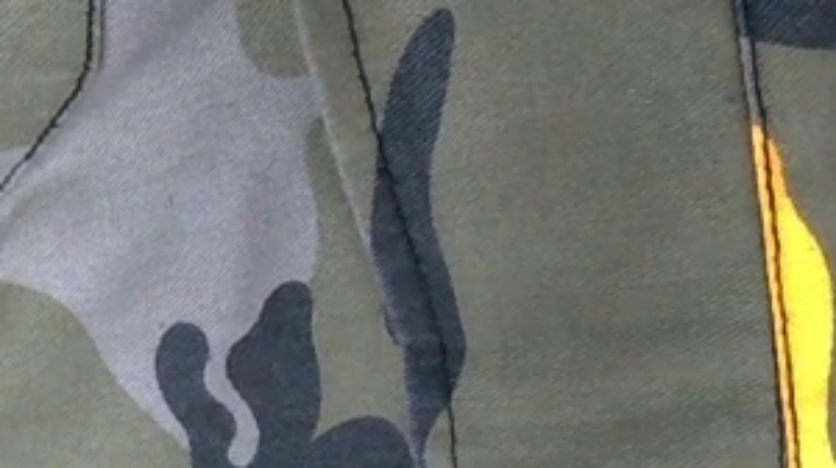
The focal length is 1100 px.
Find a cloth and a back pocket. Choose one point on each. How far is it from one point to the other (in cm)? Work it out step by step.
Cloth: pixel (600, 137), depth ~ 15.9 cm
Back pocket: pixel (519, 26), depth ~ 15.7 cm
Offset in the image plane ~ 2.0 cm
Depth offset = 15.9 - 15.7 = 0.2 cm
Total distance = sqrt(offset in the image plane**2 + depth offset**2) = sqrt(2.0**2 + 0.2**2) = 2.0 cm
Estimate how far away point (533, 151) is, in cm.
16.2
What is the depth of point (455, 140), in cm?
16.3
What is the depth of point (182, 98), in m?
0.178
